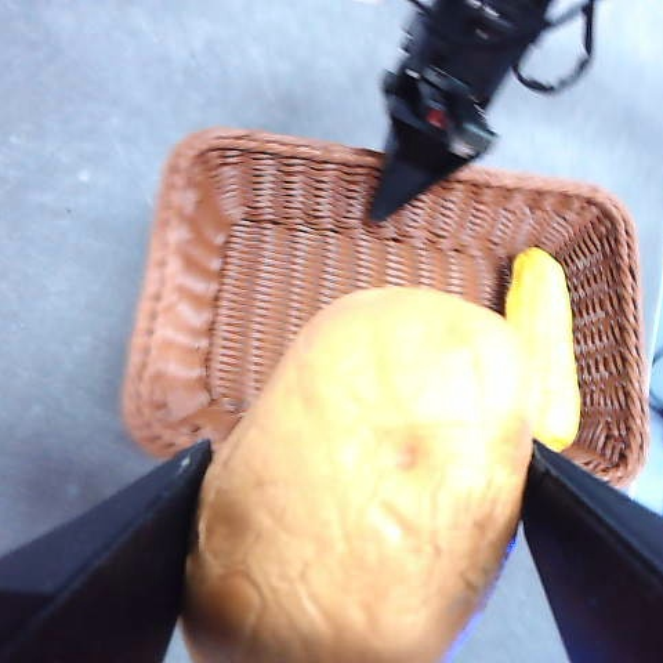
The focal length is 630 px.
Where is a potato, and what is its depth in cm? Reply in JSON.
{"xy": [365, 475], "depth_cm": 9.9}
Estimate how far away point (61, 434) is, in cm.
43.9
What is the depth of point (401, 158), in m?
0.39
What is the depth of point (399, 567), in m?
0.10
